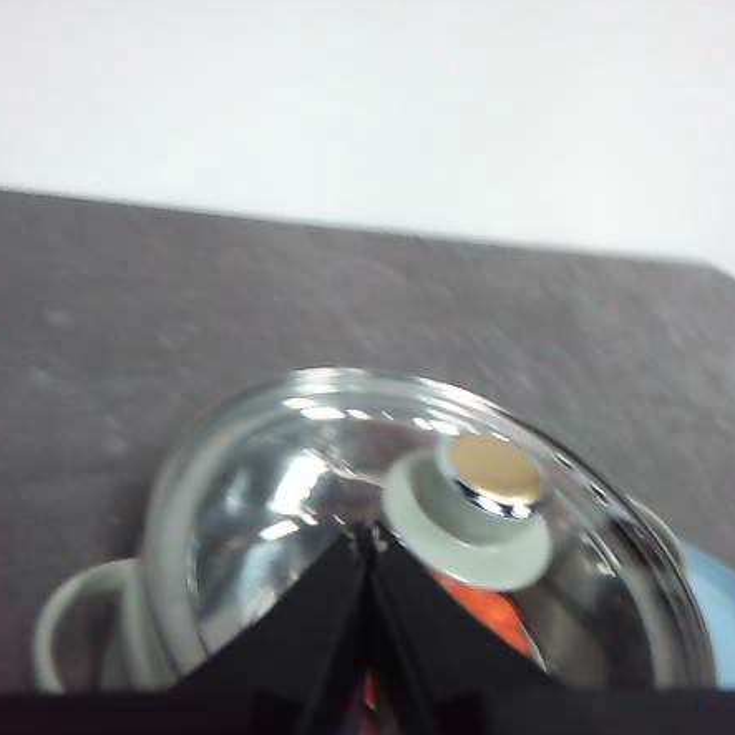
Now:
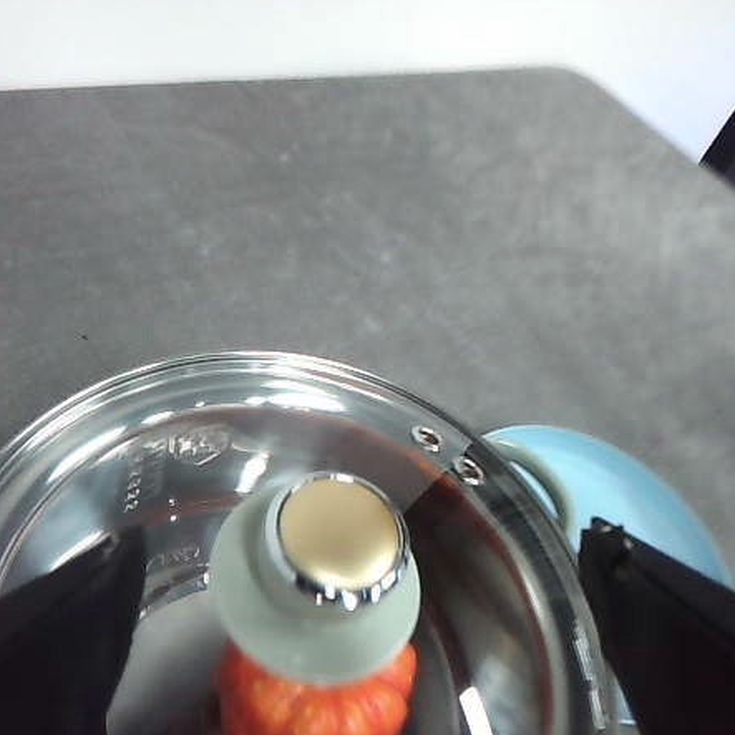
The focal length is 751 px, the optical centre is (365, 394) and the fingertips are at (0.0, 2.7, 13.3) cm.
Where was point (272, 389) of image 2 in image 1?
[435, 417]
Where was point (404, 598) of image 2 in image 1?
[534, 545]
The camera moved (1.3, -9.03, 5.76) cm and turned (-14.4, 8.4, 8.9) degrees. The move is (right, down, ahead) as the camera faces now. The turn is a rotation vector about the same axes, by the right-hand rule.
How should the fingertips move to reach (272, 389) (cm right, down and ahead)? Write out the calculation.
In image 1: (435, 417)
Lens distortion: small
Without the rotation = (435, 417) rotated by (14.4, -8.4, -8.9) degrees = (313, 223)
Parallax in y = 223 - 389 = -166 px
Pixels from centre = 223 - 394 = -171 px
Depth = (focal length * move down - pixels from centre * move ahead) / parallax = (751 * (-9.03) - (-171) * 5.76) / (-166) = (-6781.53 - (-984.96)) / (-166) = -5796.57 / (-166) = 34.9 cm
Right of the camera = (x - centre x) * depth / focal length = (272 - 365) * 34.9 / 751 = -4.3 cm
Down from the camera = (y - centre y) * depth / focal length = (389 - 394) * 34.9 / 751 = -0.2 cm
From the fingertips = (right, down, depth) - fingertips = (-4.3, -0.2, 34.9) - (0.0, 2.7, 13.3) = (-4.3, -2.9, 21.6) cm
If I closed now, would that point be between the fingertips? no
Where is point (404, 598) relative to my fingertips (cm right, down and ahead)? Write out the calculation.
In image 1: (534, 545)
Lens distortion: small
Without the rotation = (534, 545) rotated by (14.4, -8.4, -8.9) degrees = (426, 335)
Parallax in y = 335 - 598 = -263 px
Pixels from centre = 335 - 394 = -59 px
Depth = (focal length * move down - pixels from centre * move ahead) / parallax = (751 * (-9.03) - (-59) * 5.76) / (-263) = (-6781.53 - (-339.84)) / (-263) = -6441.69 / (-263) = 24.5 cm
Right of the camera = (x - centre x) * depth / focal length = (404 - 365) * 24.5 / 751 = 1.3 cm
Down from the camera = (y - centre y) * depth / focal length = (598 - 394) * 24.5 / 751 = 6.7 cm
From the fingertips = (right, down, depth) - fingertips = (1.3, 6.7, 24.5) - (0.0, 2.7, 13.3) = (1.3, 4.0, 11.2) cm
If I closed now, would that point be between the fingertips? no
